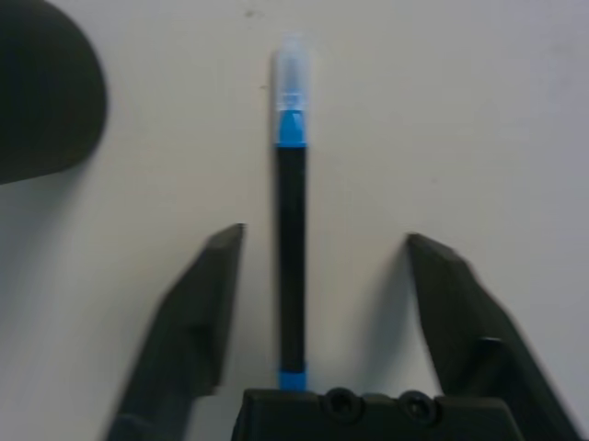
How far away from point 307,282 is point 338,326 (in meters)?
0.02

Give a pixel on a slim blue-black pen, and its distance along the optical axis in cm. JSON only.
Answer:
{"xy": [292, 257], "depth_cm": 14.7}

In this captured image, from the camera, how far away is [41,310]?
0.17 m

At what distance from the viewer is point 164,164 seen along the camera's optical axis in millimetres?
148

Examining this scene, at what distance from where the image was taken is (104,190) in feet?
0.51

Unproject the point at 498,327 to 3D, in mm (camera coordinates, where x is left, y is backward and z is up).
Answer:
(-44, -78, -23)

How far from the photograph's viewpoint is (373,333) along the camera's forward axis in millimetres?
148

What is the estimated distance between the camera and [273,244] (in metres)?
0.15

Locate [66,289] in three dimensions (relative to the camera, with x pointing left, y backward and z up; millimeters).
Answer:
(107, -170, -32)

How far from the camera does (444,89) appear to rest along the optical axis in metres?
0.13

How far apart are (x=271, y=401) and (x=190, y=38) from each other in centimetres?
12.9

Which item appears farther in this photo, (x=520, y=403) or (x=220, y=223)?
(x=220, y=223)

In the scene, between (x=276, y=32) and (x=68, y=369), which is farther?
(x=68, y=369)

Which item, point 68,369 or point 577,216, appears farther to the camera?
point 68,369

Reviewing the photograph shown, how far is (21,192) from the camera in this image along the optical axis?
163 millimetres

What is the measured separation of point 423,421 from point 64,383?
18.9 cm

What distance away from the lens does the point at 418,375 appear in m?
0.15

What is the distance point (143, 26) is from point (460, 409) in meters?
0.16
